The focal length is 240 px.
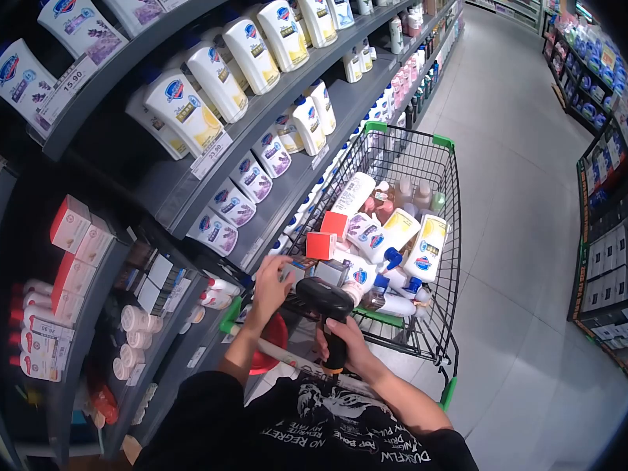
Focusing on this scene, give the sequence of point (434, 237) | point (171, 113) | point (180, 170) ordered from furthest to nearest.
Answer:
point (434, 237) → point (180, 170) → point (171, 113)

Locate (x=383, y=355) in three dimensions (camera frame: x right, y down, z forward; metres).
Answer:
(0.399, 0.672, 1.202)

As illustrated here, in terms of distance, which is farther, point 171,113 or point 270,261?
point 270,261

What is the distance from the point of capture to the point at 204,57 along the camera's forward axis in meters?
0.328

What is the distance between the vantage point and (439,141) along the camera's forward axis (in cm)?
75.6

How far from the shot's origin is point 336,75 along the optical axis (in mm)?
907

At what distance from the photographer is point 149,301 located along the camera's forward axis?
45.2cm

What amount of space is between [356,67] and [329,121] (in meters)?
0.365

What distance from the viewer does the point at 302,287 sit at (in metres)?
0.392

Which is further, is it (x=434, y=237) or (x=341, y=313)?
(x=434, y=237)

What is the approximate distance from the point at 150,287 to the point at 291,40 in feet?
2.250

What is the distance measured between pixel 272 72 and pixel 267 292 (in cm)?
49.4

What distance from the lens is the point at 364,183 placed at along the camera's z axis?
776 mm

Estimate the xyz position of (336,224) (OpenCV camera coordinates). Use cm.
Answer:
(6.6, -3.2, 69.8)

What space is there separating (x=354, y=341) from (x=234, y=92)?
52.2 cm

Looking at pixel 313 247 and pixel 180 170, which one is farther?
pixel 313 247

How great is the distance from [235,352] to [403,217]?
0.578 m

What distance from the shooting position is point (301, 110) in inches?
24.96

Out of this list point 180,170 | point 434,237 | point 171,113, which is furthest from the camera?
point 434,237

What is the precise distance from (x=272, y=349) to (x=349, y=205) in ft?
1.631

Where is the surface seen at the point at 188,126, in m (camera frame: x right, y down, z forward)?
(-0.238, -0.211, 0.384)

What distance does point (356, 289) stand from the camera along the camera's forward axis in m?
0.639

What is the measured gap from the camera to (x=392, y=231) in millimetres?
675
